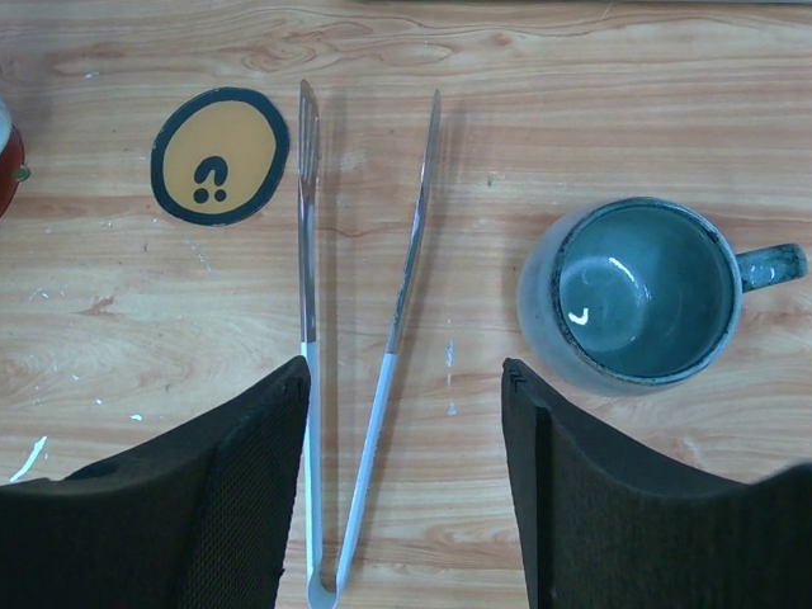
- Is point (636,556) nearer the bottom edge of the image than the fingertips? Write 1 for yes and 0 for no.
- 1.
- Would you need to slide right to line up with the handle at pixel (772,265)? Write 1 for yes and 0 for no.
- 1
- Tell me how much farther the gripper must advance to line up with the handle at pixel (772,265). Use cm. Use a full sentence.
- For the fingertips to be even with the handle at pixel (772,265), the arm must advance 8.4 cm.
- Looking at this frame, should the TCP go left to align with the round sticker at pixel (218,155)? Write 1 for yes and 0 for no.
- 1
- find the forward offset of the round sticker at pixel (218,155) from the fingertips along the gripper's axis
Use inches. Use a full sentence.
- The axial distance from the jaws to the round sticker at pixel (218,155) is 8.0 in.
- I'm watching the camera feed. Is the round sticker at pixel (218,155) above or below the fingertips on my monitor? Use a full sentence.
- The round sticker at pixel (218,155) appears above the fingertips in the shot.
